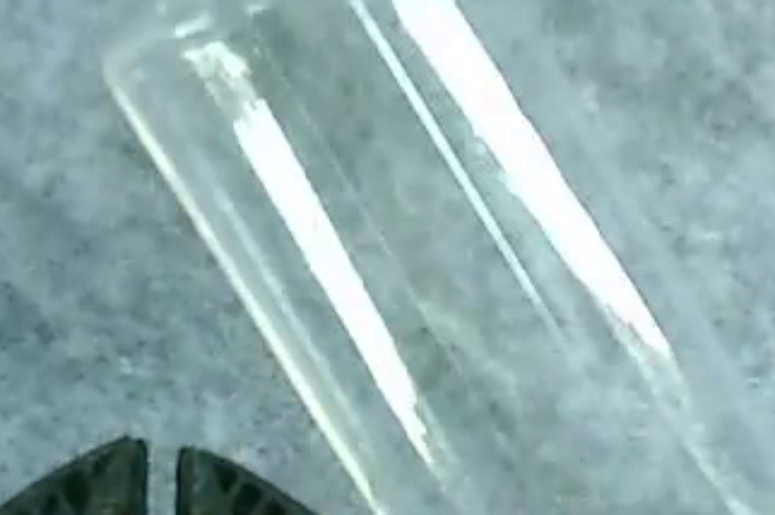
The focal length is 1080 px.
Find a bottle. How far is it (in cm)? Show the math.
Location: (350, 107)
Edges: (357, 487), (690, 299)
Size in pixels = sqrt((690 - 357)^2 + (487 - 299)^2) = 382 px
Actual size: about 5.3 cm
Distance = focal length * actual size / size in pixels = 1080 * 5.3 / 382 = 15.0 cm
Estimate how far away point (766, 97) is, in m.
0.150
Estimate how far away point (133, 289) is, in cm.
13.0
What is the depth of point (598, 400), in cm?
14.3
